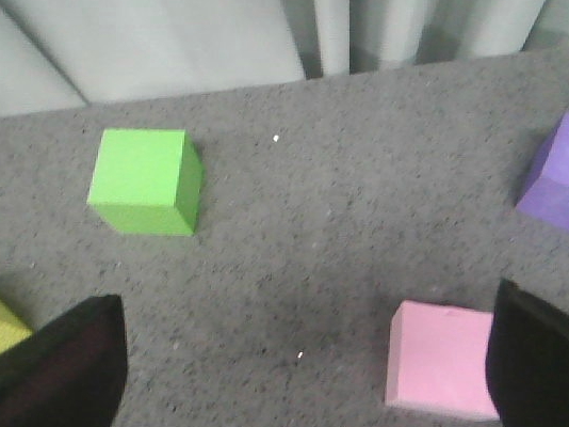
1. Estimate the true distance between the spot at pixel x=14, y=6 and the spot at pixel x=116, y=366. No need to be exact.
36 centimeters
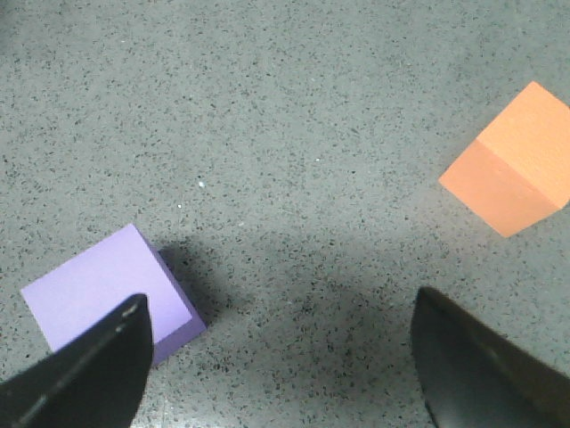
2. Estimate the true distance between the spot at pixel x=451, y=325 and the spot at pixel x=472, y=358. No need to be exact.
1 centimeter
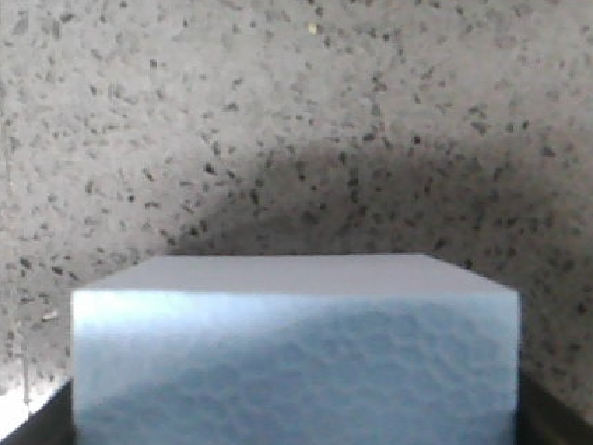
3. Estimate the true distance between the spot at pixel x=386, y=185 and the spot at pixel x=532, y=410. No need to be exact.
7 centimeters
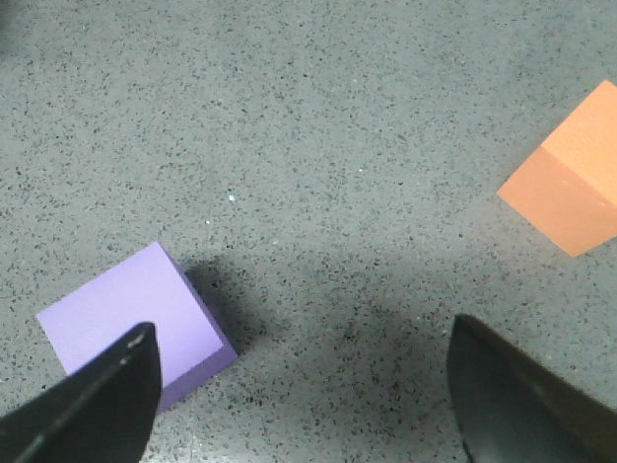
4. Estimate the true distance between the spot at pixel x=264, y=250 and the spot at pixel x=91, y=270. No need to be exact.
10 centimeters
